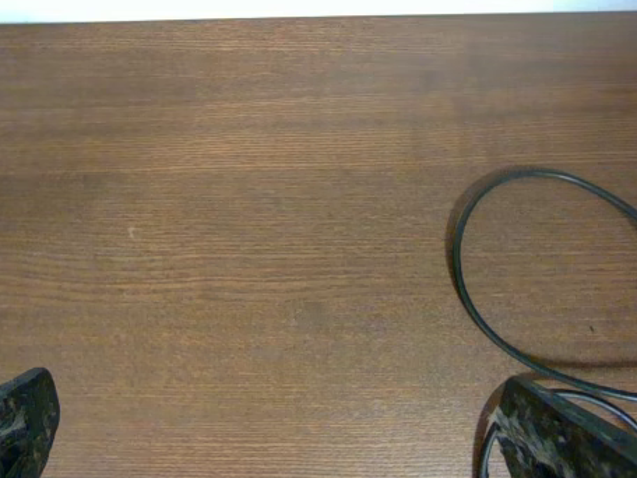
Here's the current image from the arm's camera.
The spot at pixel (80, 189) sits 0.35 m from the camera.
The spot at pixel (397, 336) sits 0.34 m from the camera.
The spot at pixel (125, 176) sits 0.35 m from the camera.
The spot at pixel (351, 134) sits 0.38 m from the camera.
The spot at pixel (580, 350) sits 0.34 m from the camera.
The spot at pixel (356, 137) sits 0.38 m from the camera.
